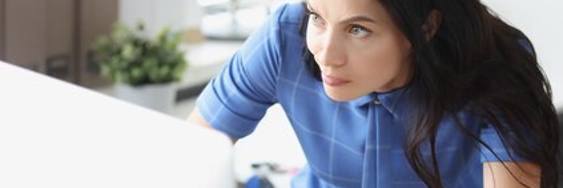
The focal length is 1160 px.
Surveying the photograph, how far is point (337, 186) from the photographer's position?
1415mm

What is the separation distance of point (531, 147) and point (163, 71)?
1.37m

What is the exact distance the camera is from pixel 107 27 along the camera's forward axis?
2634 mm

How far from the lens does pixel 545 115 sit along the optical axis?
1.22 m

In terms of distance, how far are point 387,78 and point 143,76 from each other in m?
1.36

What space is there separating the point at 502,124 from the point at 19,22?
1465 millimetres

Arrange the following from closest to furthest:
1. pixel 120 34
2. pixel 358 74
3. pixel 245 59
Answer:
pixel 358 74, pixel 245 59, pixel 120 34

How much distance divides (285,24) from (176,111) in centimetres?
128

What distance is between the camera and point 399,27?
3.63 feet

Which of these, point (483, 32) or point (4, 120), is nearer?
point (4, 120)

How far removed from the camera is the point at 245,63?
53.8 inches

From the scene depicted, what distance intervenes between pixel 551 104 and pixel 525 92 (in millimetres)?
52

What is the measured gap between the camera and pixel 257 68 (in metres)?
1.36

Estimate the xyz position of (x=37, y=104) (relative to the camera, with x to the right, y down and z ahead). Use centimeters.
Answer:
(-15, 1, 70)

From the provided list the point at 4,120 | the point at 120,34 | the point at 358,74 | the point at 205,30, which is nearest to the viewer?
the point at 4,120

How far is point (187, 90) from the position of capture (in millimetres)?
2714

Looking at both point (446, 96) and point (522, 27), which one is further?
point (522, 27)

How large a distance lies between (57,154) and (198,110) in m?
0.76

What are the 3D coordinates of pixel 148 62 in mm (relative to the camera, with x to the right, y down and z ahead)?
(-283, -68, 2458)

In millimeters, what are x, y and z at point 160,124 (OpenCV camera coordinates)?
(-68, 17, 650)

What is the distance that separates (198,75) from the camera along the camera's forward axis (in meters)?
2.76

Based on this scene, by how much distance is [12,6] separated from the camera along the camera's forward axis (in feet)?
7.88
